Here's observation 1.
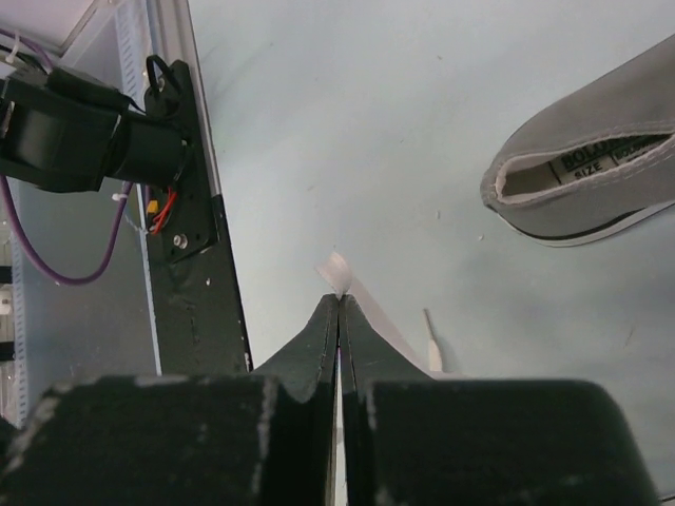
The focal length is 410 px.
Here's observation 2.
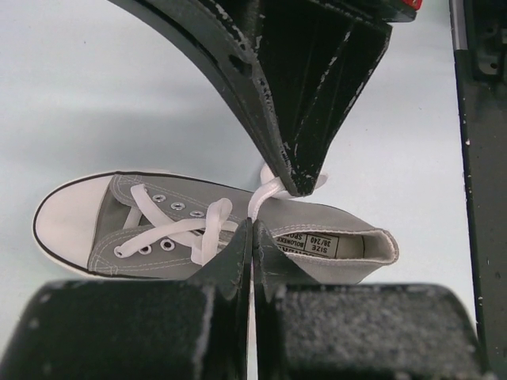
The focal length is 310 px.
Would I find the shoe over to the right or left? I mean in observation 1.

right

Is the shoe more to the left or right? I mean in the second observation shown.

left

